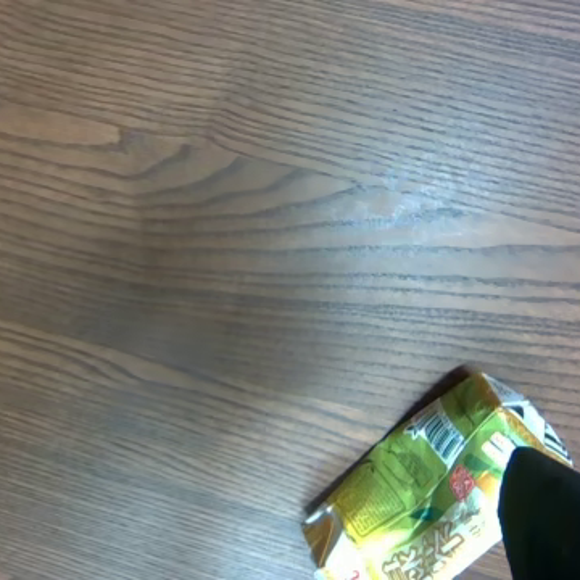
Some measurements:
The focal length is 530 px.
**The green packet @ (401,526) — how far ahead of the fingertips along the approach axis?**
109 millimeters

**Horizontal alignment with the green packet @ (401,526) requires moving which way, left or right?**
right

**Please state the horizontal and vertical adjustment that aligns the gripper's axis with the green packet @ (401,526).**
92 millimeters right; 144 millimeters down

